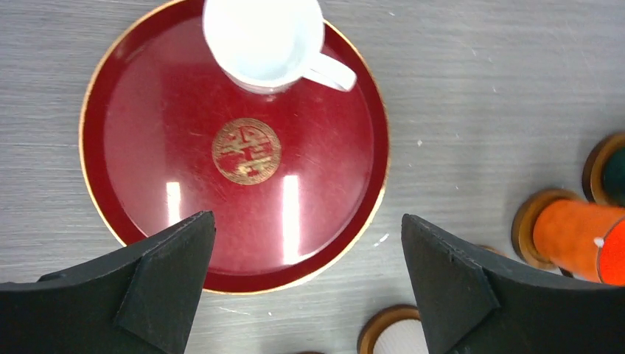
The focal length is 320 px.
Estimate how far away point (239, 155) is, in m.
0.338
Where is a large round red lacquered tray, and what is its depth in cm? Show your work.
Position in the image: (147, 133)
Endpoints: (82, 122), (386, 179)
Apparent size = √((386 - 82)² + (179 - 122)²) = 309 px
Actual size ≈ 30.1 cm
Distance from the camera = focal length · actual size / apparent size = 320 · 30.1 / 309 = 31.2 cm
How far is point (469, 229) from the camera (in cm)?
40.5
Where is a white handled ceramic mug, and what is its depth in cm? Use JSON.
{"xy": [262, 37], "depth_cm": 24.8}
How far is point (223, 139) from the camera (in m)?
0.332
